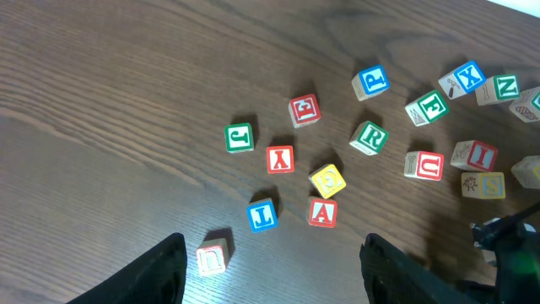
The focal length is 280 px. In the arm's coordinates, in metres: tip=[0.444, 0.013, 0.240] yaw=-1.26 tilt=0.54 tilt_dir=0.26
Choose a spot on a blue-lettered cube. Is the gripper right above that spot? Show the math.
Blue-lettered cube: pixel (261, 211)
Where the gripper would land: (264, 195)
Offset right in the picture ≈ -0.003 m
Offset up in the picture ≈ -0.016 m
Picture right, in the arm's axes = (cos(yaw), sin(yaw)) = (cos(-1.26), sin(-1.26)) = (0.306, -0.952)
Picture up, in the arm's axes = (-sin(yaw), cos(yaw)) = (0.952, 0.306)
Move = offset right · picture right + offset up · picture up = -0.003 · (0.306, -0.952) + (-0.016) · (0.952, 0.306) = (-0.016, -0.002) m
Target = tip + move = (0.444, 0.013) + (-0.016, -0.002) = (0.428, 0.011) m
Length of the move = √((-0.016)² + (-0.002)²) = 0.016 m
Lined up (within 0.02 m)? 0.016 < 0.02, so yes
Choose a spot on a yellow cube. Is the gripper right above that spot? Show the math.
Yellow cube: pixel (326, 180)
Where the gripper would land: (264, 195)
Offset right in the picture ≈ 0.070 m
Offset up in the picture ≈ 0.019 m
Picture right, in the arm's axes = (cos(yaw), sin(yaw)) = (cos(-1.26), sin(-1.26)) = (0.306, -0.952)
Picture up, in the arm's axes = (-sin(yaw), cos(yaw)) = (0.952, 0.306)
Move = offset right · picture right + offset up · picture up = 0.070 · (0.306, -0.952) + 0.019 · (0.952, 0.306) = (0.040, -0.061) m
Target = tip + move = (0.444, 0.013) + (0.040, -0.061) = (0.484, -0.048) m
Length of the move = √(0.040² + (-0.061)²) = 0.073 m
Lined up (within 0.02 m)? 0.073 ≥ 0.02, so no
